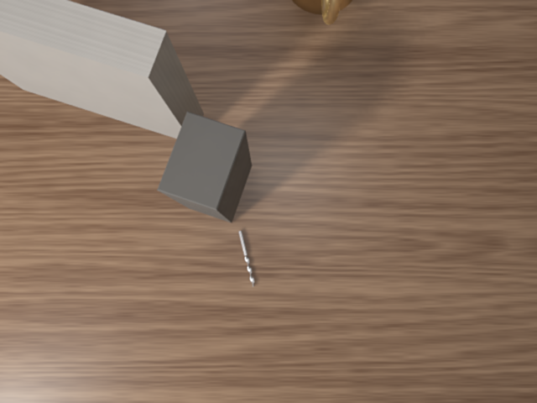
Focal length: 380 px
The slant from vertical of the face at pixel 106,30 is 90 deg.
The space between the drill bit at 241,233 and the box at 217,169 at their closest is 1.0 cm.
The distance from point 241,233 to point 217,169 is 10.9 cm.
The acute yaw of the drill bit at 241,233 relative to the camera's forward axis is 15 deg.
